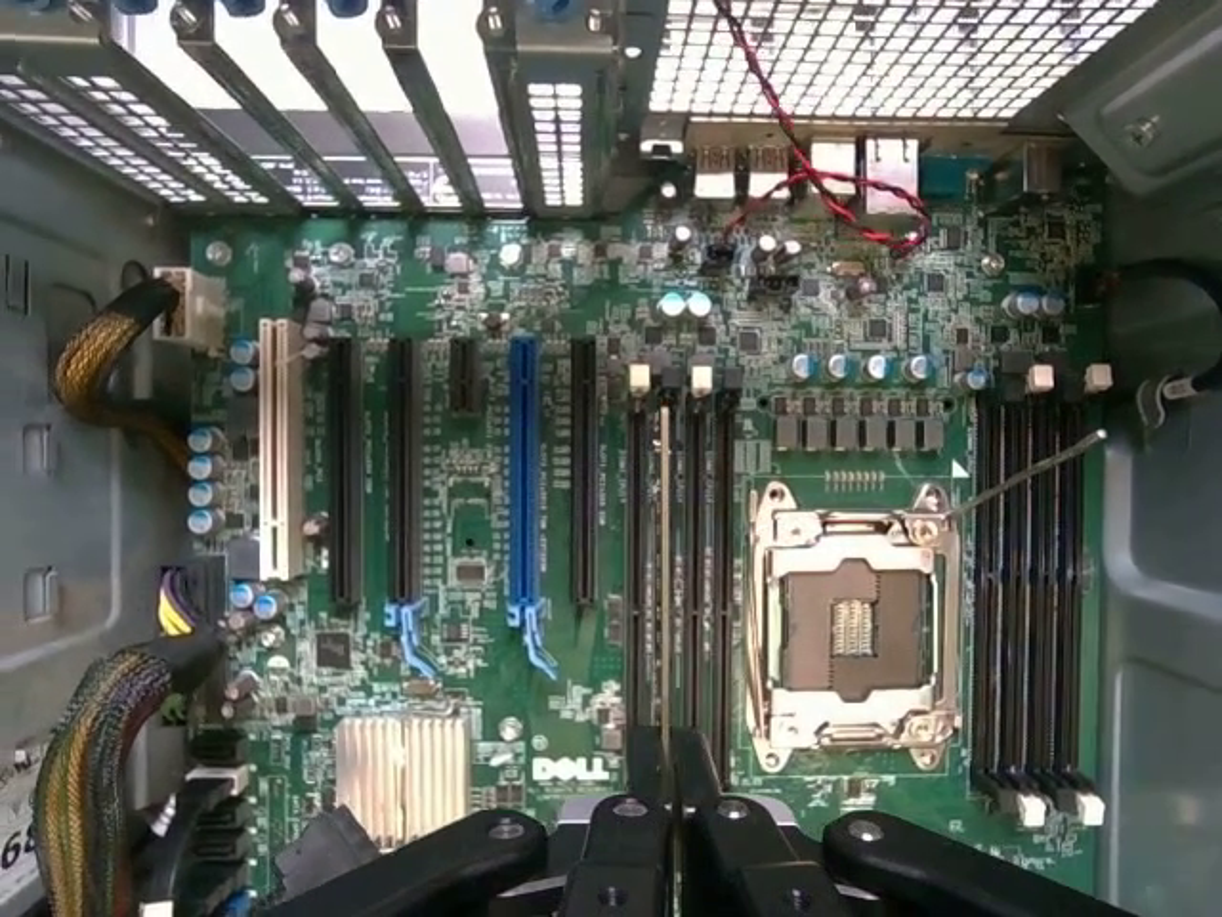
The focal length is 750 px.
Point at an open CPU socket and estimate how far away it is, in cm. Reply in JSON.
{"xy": [850, 633], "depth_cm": 26.9}
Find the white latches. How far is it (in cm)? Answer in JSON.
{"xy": [701, 377], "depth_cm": 24.8}
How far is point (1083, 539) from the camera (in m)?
0.27
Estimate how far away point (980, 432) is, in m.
0.27
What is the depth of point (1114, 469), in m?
0.27
